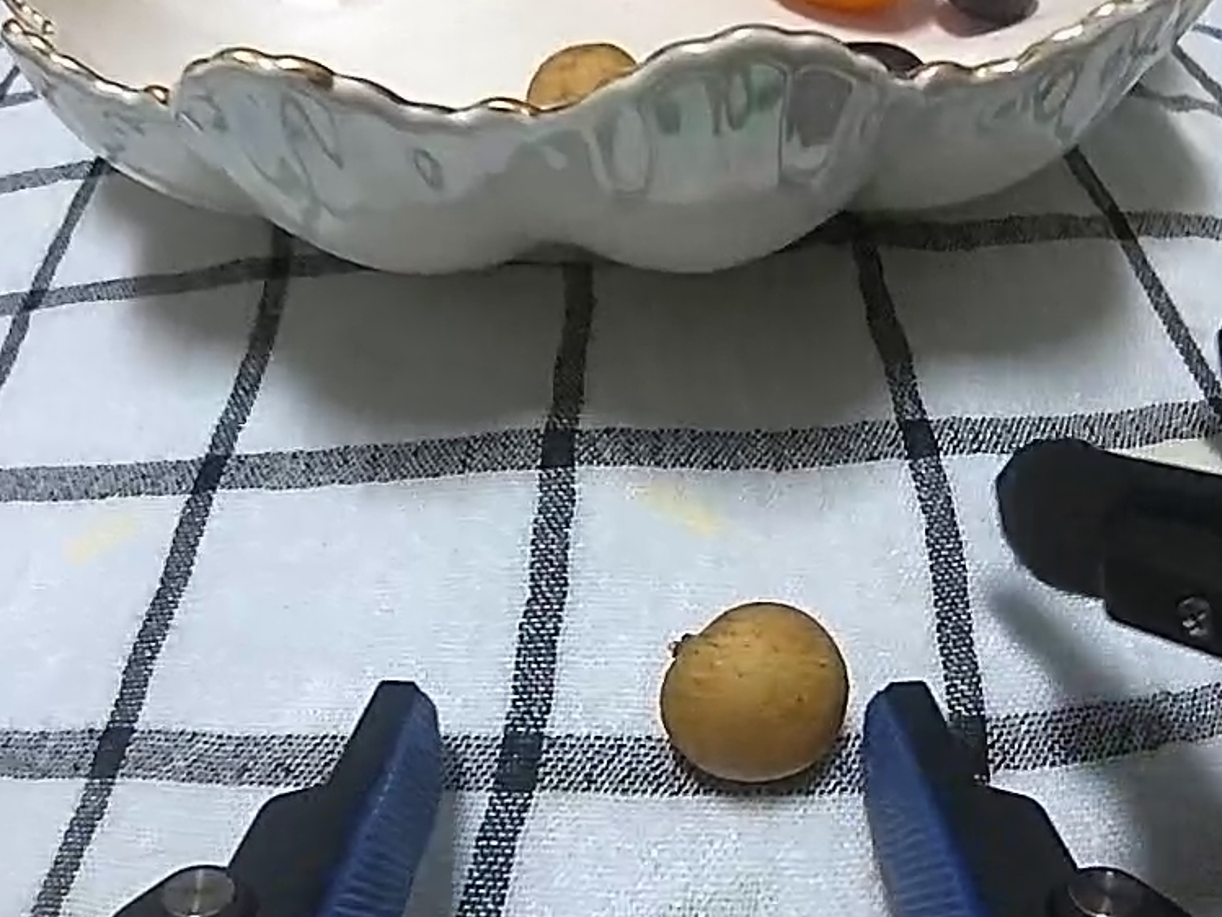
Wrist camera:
Operator: How far apart are the white scalloped bowl near [593, 160] and the cloth-covered table near [7, 511] in real space, point to point?
Robot: About 126 millimeters
Operator: What's the z-distance of the white scalloped bowl near [593, 160] from the camera?
Robot: About 125 millimeters
Operator: Compute the depth of the tan longan near [752, 689] in camera coordinates.
Robot: About 115 millimeters
Operator: What's the grasp width for the tan longan near [752, 689]?
Robot: About 23 millimeters
